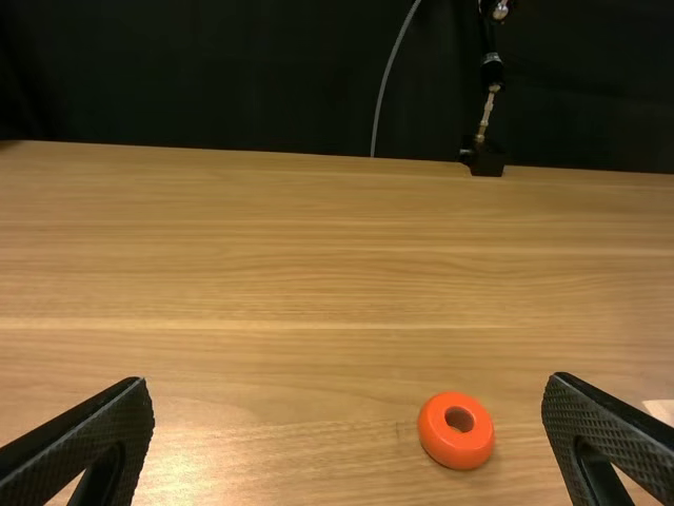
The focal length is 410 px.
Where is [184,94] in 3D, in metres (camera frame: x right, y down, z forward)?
(-0.241, -0.242, 0.634)

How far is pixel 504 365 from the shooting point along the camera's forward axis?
11.66 inches

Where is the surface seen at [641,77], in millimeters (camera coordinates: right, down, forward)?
(503, -289, 681)

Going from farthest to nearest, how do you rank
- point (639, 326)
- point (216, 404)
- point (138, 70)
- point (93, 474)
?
point (138, 70)
point (639, 326)
point (216, 404)
point (93, 474)

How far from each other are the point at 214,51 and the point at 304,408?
1.811ft

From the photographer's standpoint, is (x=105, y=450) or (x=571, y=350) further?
(x=571, y=350)

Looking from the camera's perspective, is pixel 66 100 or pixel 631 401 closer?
pixel 631 401

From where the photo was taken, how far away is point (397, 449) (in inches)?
9.27

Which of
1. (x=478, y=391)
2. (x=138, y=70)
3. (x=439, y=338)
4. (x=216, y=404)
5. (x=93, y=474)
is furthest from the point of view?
(x=138, y=70)

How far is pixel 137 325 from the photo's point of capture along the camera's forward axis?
298mm

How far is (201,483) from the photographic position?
210 millimetres

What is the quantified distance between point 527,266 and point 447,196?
153mm

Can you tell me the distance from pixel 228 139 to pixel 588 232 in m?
0.543

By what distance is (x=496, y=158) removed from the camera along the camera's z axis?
1.909 ft

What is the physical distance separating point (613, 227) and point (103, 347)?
0.547 meters

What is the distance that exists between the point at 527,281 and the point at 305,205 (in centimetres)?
24.5

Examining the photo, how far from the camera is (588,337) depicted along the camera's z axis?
0.328 m

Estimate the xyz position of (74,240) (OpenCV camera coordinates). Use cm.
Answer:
(-24.6, -0.9, 37.6)

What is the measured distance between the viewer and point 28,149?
53.2 cm

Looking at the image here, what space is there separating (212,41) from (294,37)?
0.120m

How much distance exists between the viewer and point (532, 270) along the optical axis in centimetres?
40.0

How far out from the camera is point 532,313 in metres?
0.347

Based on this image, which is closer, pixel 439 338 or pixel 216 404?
pixel 216 404
